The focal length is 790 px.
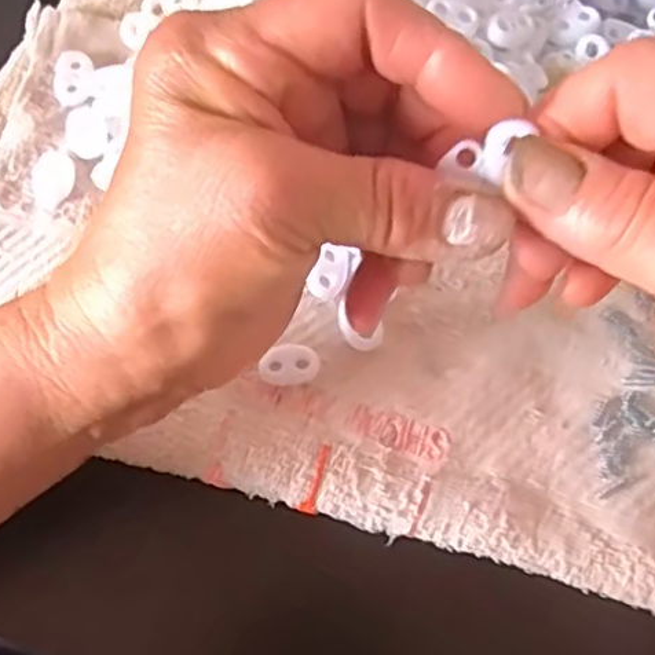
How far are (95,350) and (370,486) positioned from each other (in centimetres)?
11.9

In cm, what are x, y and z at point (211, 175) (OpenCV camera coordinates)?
(-2.7, -3.5, 18.1)

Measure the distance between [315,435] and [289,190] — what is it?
0.407 ft

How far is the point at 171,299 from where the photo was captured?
0.188 meters

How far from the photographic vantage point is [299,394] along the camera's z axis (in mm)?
292

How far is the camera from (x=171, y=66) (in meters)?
0.189

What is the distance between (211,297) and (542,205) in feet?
0.274

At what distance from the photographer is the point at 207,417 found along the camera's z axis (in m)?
0.283

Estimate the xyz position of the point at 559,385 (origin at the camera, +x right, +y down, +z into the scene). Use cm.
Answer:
(8.7, 2.2, 29.9)

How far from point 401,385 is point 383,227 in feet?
0.365

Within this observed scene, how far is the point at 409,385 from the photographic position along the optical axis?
294 mm

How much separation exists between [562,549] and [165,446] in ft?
0.471

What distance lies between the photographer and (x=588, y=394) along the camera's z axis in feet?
0.976

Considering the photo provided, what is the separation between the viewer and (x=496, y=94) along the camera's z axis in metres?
0.199

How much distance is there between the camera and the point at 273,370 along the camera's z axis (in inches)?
11.41

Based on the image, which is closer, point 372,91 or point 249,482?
point 372,91

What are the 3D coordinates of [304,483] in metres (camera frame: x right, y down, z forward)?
(-0.008, 0.055, 0.274)

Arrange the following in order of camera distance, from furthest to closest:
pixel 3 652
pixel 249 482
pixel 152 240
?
pixel 3 652, pixel 249 482, pixel 152 240

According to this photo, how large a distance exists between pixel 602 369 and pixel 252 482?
13.8cm

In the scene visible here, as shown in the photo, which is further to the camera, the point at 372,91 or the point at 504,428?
the point at 504,428

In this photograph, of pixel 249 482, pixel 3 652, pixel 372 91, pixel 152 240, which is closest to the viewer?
pixel 152 240

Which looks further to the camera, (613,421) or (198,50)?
(613,421)

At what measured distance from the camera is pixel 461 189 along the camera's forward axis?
0.655 ft
